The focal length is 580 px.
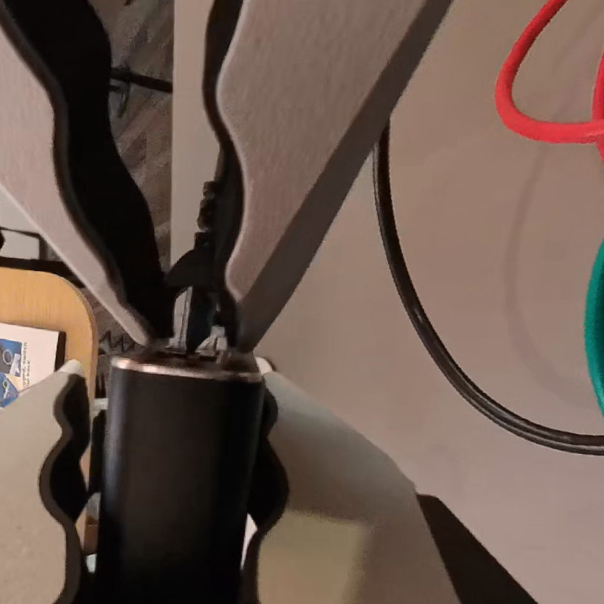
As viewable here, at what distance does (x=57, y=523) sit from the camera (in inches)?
2.93

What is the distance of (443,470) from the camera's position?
34.3cm

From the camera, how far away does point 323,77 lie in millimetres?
67

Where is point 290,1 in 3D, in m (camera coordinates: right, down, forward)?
(-0.002, -0.027, 0.062)

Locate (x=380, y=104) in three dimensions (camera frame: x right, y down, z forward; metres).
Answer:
(0.007, -0.020, 0.073)

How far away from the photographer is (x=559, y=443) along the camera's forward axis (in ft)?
0.890

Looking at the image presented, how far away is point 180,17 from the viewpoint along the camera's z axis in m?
0.711

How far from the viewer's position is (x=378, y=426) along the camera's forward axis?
0.389 metres

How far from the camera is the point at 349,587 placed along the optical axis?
7.3 cm

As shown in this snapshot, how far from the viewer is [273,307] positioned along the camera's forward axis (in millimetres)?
97

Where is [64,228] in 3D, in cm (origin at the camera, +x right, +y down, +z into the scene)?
(-3.2, -1.0, 7.8)

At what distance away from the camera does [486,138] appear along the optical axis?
1.173 ft
